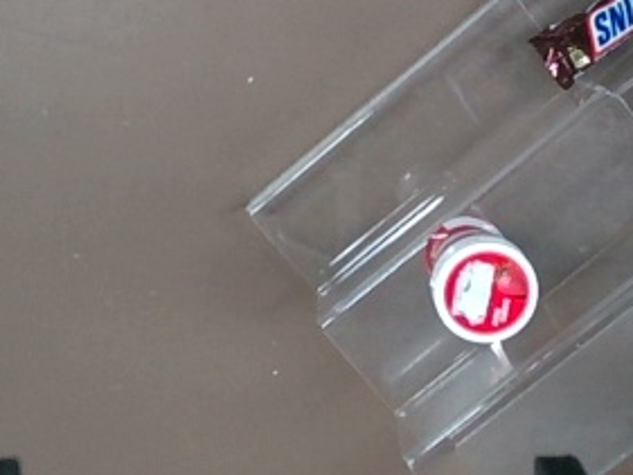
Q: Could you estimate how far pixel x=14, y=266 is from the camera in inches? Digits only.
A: 25.2
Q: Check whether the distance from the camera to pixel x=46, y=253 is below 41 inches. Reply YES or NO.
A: YES.
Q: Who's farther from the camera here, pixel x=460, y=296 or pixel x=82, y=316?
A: pixel x=82, y=316
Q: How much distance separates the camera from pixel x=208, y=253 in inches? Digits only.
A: 24.7
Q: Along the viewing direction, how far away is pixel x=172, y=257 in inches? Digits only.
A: 24.8
